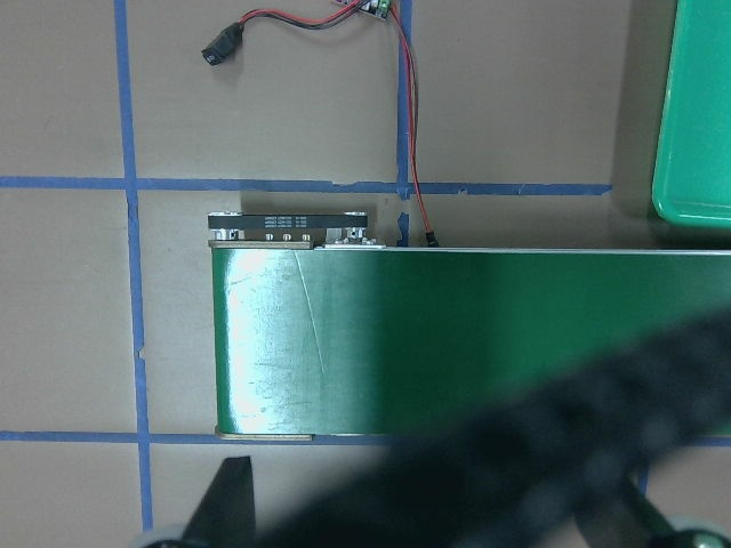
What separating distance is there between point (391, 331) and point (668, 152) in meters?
0.272

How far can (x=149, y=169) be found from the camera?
1.508 ft

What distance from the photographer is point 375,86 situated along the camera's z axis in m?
0.446

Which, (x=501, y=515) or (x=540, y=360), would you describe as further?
(x=540, y=360)

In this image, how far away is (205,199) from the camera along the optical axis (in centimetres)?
46.6

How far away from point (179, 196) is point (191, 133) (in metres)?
0.056

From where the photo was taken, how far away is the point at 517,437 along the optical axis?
0.112m

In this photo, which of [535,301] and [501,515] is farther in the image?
[535,301]

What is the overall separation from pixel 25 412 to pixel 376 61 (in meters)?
0.459

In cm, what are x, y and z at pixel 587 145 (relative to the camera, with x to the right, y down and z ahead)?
(18.3, -11.2, 46.0)

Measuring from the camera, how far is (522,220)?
1.553 ft

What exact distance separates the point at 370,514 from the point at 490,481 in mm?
25

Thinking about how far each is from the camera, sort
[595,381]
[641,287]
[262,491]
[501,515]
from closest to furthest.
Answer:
[501,515] < [595,381] < [641,287] < [262,491]

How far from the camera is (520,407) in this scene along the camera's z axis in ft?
0.412

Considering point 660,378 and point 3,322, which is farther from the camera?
point 3,322

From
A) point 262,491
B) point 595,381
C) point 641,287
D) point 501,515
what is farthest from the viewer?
point 262,491

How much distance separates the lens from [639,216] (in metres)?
0.474

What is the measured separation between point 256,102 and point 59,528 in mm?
464

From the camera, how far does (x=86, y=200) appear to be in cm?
46.5

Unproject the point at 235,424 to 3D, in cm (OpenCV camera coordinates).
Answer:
(-11.1, 11.9, 42.7)

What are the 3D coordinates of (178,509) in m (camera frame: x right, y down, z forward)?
(-0.195, 0.233, 0.529)

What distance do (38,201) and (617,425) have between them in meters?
0.499

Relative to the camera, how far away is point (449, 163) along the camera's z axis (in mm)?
461
